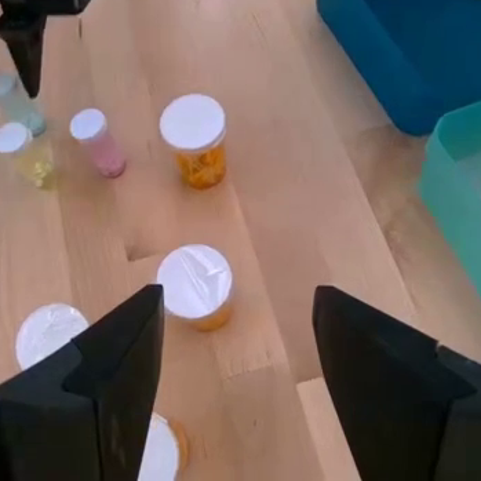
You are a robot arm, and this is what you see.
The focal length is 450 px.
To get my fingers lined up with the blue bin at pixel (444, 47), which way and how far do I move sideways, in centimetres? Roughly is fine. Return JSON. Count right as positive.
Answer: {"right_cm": 20}
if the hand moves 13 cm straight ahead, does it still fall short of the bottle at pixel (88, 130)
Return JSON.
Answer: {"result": true}
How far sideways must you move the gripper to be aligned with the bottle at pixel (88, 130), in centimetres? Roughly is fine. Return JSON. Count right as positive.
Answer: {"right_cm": -9}
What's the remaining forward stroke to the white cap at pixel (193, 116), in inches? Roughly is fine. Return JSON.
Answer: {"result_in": 9}
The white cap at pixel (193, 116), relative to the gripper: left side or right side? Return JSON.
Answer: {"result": "left"}
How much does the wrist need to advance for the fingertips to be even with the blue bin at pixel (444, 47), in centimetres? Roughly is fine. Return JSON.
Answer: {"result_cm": 32}
